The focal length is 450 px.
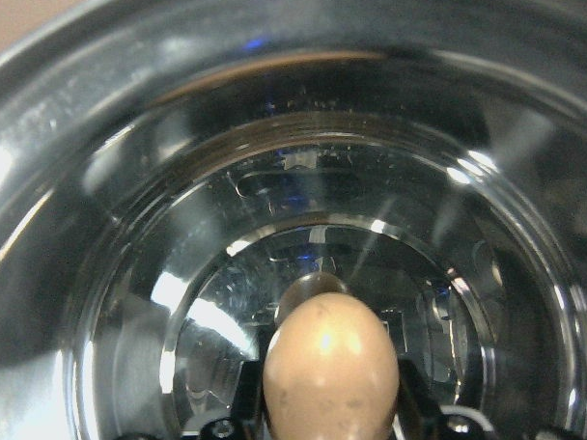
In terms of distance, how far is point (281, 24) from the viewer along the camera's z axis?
95 millimetres

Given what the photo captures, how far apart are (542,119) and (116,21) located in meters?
0.10

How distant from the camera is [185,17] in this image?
91mm

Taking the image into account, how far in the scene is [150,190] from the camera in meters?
0.15

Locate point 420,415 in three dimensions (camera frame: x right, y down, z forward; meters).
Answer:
(0.034, 0.053, 0.120)

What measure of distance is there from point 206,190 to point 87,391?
0.281 feet

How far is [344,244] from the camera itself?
0.18 metres

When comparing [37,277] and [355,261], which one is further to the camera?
[355,261]

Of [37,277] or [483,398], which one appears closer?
[37,277]

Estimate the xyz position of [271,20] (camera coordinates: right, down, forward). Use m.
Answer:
(-0.005, -0.042, 0.095)

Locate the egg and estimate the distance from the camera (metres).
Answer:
[329, 372], 0.119 metres

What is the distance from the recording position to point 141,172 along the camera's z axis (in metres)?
0.14

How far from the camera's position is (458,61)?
10.1cm

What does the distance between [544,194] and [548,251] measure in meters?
0.03

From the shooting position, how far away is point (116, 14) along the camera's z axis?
0.289 feet

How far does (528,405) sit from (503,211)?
75 mm

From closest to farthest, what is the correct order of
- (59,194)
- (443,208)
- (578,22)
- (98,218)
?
(578,22), (59,194), (98,218), (443,208)

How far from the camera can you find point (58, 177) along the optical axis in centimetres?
10.6
